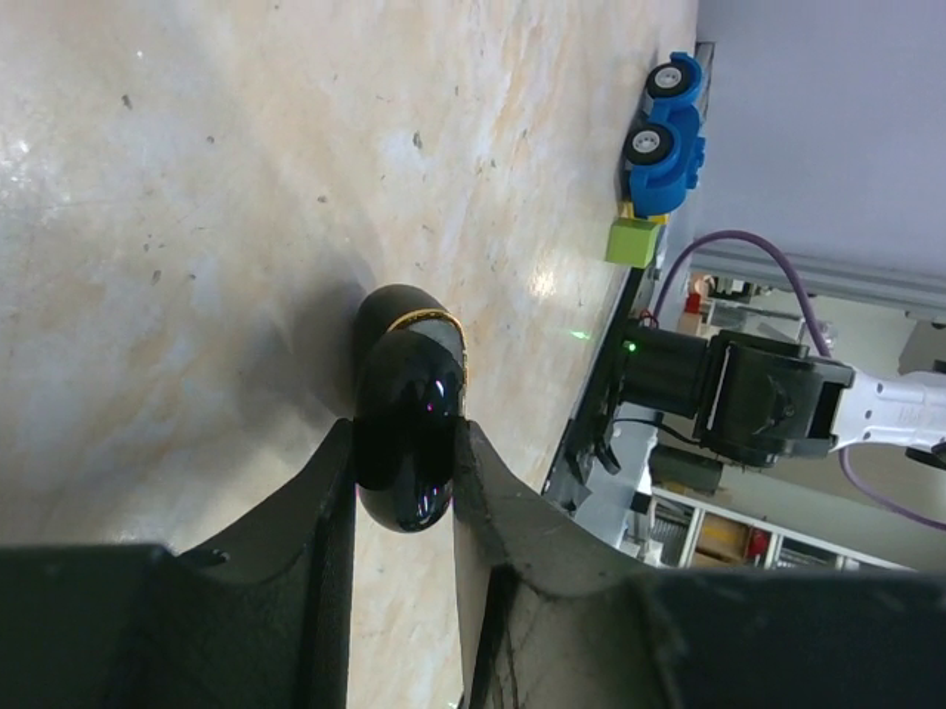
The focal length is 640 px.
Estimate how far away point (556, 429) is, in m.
0.419
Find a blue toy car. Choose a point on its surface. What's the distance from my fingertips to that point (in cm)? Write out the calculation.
Where the fingertips would meet: pixel (408, 438), depth ~ 14.9 cm
Blue toy car: pixel (665, 148), depth ~ 38.0 cm
Ahead = object depth - fingertip depth = 38.0 - 14.9 = 23.1 cm
Right of the fingertips ~ 15.4 cm
Down from the fingertips ~ -14.3 cm
Distance = sqrt(ahead**2 + right**2 + down**2) = sqrt(23.1**2 + 15.4**2 + (-14.3)**2) = 31.2 cm
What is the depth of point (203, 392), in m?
0.128
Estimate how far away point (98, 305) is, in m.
0.103
